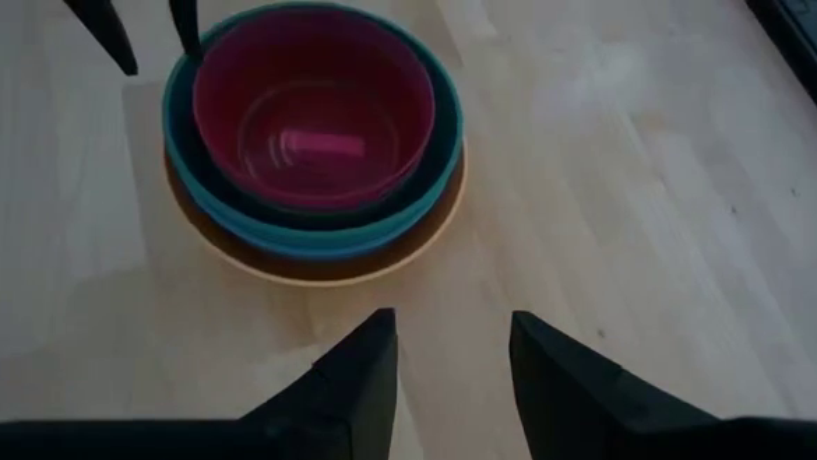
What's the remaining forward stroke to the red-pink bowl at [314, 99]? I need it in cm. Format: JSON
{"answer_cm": 19.3}
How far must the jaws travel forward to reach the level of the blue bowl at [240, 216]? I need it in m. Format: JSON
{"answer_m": 0.098}
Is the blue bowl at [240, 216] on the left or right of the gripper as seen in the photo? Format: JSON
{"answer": "left"}
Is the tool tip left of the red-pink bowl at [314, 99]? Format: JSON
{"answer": false}
